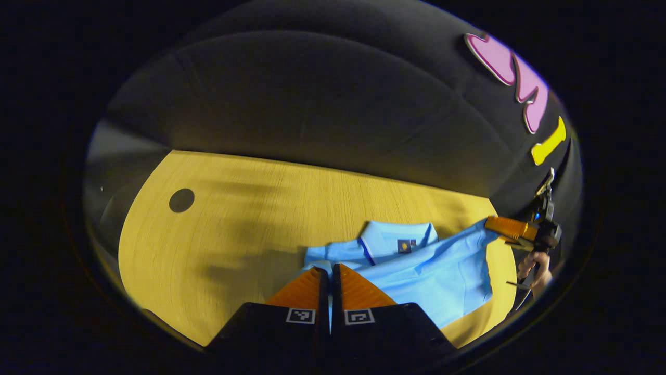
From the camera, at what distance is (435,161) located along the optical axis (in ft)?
0.854

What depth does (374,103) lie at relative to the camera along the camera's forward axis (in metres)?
0.157

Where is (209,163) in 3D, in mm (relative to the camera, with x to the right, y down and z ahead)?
(-261, -67, 278)

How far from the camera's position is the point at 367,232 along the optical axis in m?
0.254

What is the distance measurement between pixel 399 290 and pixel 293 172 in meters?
0.301

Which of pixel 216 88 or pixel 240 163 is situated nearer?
pixel 216 88

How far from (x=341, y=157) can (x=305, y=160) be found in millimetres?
63

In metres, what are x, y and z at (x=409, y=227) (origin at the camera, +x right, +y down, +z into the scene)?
(0.141, 0.074, 0.277)

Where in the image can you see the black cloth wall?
(312, 104)

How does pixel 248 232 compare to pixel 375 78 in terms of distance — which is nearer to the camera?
pixel 375 78

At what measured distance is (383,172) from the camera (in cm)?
31.4

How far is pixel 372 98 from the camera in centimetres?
15.0

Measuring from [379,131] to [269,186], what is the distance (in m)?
0.210

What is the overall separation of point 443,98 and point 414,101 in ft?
0.127

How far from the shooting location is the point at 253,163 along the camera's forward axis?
30.9cm

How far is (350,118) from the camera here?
18.1 centimetres

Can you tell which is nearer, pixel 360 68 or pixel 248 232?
pixel 360 68

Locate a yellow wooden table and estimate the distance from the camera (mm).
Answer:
[234, 219], 225 mm

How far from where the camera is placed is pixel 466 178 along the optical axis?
0.316m
